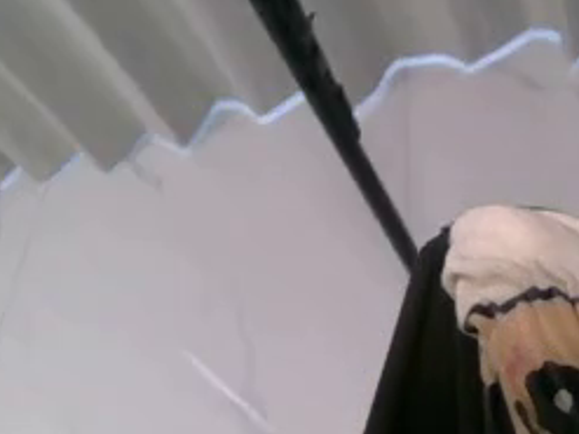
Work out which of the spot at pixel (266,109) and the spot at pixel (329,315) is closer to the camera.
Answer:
The spot at pixel (329,315)
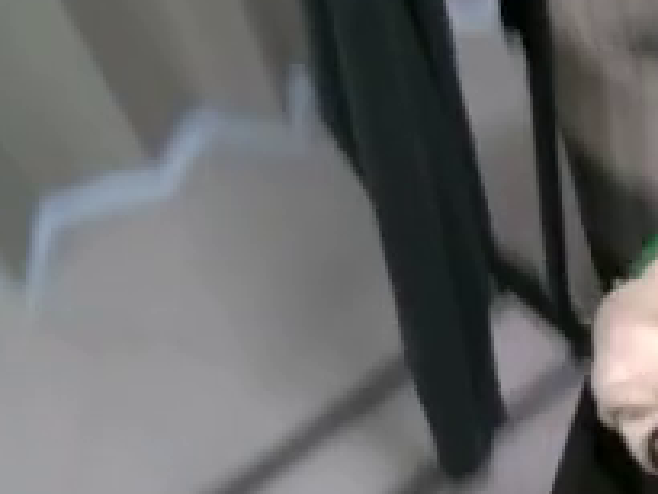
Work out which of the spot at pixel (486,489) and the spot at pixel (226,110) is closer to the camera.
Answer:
The spot at pixel (486,489)
